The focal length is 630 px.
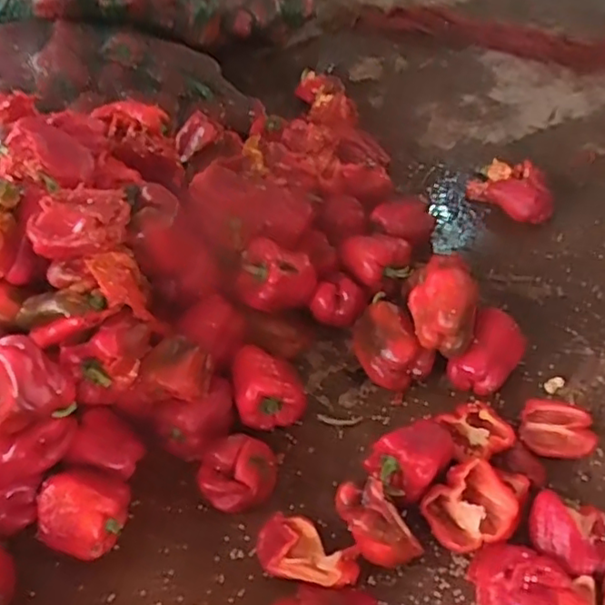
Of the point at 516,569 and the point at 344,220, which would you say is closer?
the point at 516,569

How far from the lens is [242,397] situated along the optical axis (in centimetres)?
79.8

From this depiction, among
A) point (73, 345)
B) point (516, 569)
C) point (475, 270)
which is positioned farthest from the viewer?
point (475, 270)

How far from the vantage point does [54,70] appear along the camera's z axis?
1.08m

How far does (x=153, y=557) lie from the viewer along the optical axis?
2.443ft

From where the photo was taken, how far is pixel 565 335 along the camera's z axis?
0.93 m

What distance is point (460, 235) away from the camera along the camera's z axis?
3.574 ft

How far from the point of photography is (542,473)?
0.76 m

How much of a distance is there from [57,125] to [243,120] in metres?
0.39

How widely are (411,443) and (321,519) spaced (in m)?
0.14

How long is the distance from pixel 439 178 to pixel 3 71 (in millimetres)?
814

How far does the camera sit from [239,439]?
777 millimetres

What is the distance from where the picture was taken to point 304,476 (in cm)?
80.3

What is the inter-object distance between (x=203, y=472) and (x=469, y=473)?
0.31m

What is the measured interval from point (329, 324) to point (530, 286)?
0.34 meters

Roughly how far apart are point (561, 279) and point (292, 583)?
24.83 inches

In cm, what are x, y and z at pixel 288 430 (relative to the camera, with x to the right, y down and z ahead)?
(-1.9, 17.1, 85.0)

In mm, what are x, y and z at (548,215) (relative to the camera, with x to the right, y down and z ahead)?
(425, -150, 1098)

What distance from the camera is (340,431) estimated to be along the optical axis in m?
0.85

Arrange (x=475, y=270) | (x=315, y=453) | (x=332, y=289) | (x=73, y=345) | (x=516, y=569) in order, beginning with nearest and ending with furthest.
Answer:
1. (x=516, y=569)
2. (x=73, y=345)
3. (x=315, y=453)
4. (x=332, y=289)
5. (x=475, y=270)

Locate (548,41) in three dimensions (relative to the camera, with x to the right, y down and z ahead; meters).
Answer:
(0.496, -0.528, 1.282)

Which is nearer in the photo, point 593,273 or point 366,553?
point 366,553
